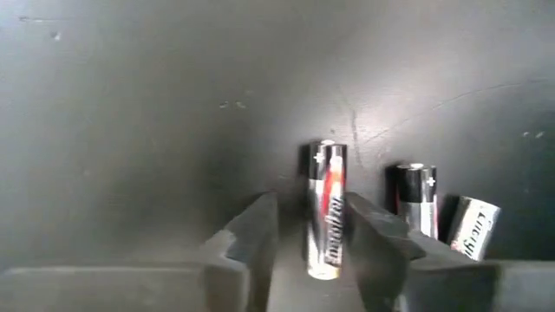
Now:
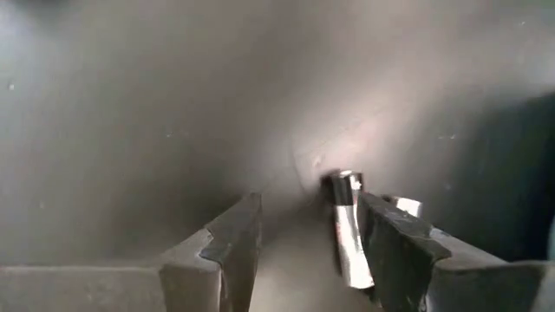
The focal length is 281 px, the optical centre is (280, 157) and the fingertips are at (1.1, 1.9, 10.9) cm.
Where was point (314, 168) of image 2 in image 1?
[378, 157]
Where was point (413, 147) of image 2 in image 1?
[493, 142]
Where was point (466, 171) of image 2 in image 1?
[552, 174]
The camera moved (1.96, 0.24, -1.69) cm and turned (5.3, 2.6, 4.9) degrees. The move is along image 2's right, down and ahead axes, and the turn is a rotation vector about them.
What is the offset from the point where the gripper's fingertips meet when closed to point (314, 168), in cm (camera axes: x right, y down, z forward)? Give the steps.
Same point in image 1: (378, 157)
Lens distortion: small
Corrected for the turn = (378, 157) rotated by (-5.3, -2.6, -4.9) degrees = (365, 175)
Shift in x = 365 − 314 = 51 px
Pixels from centre = 365 − 280 = 85 px
Depth = (focal length × move right − pixels from centre × move ahead) / shift = (281 × 1.96 − 85 × (-1.69)) / 51 = (550.76 − (-143.65)) / 51 = 694.41 / 51 = 13.6 cm
Right of the camera = (x − centre x) × depth / focal length = (314 − 280) × 13.6 / 281 = 1.6 cm
Down from the camera = (y − centre y) × depth / focal length = (168 − 157) × 13.6 / 281 = 0.5 cm
From the fingertips = (right, down, depth) − fingertips = (1.6, 0.5, 13.6) − (1.1, 1.9, 10.9) = (0.5, -1.4, 2.7) cm
Between the fingers? no
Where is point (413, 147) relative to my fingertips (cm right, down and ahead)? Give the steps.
Same point in image 1: (493, 142)
Lens distortion: small
Corrected for the turn = (493, 142) rotated by (-5.3, -2.6, -4.9) degrees = (472, 151)
Shift in x = 472 − 413 = 59 px
Pixels from centre = 472 − 280 = 192 px
Depth = (focal length × move right − pixels from centre × move ahead) / shift = (281 × 1.96 − 192 × (-1.69)) / 59 = (550.76 − (-324.48)) / 59 = 875.24 / 59 = 14.8 cm
Right of the camera = (x − centre x) × depth / focal length = (413 − 280) × 14.8 / 281 = 7.0 cm
Down from the camera = (y − centre y) × depth / focal length = (147 − 157) × 14.8 / 281 = -0.5 cm
From the fingertips = (right, down, depth) − fingertips = (7.0, -0.5, 14.8) − (1.1, 1.9, 10.9) = (5.9, -2.4, 3.9) cm
Between the fingers? no
